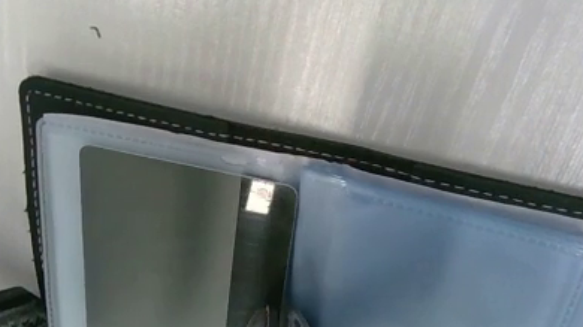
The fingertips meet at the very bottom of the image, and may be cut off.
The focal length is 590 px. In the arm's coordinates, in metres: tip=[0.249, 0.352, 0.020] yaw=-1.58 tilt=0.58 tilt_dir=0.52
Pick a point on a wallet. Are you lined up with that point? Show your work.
Wallet: at (485, 309)
Going straight down, the gripper lands at: (288, 307)
Offset right in the picture: about 0.049 m
Offset up in the picture: about 0.010 m
Picture right, in the arm's axes = (cos(yaw), sin(yaw)) = (cos(-1.58), sin(-1.58)) = (-0.009, -1.000)
Picture up, in the arm's axes = (-sin(yaw), cos(yaw)) = (1.000, -0.009)
Move = offset right * picture right + offset up * picture up = 0.049 * (-0.009, -1.000) + 0.010 * (1.000, -0.009) = (0.010, -0.049) m
Target = tip + move = (0.249, 0.352) + (0.010, -0.049) = (0.259, 0.303) m
Distance to move = sqrt(0.010^2 + (-0.049)^2) = 0.050 m
Lined up (within 0.02 m)? 0.050 >= 0.02, so no
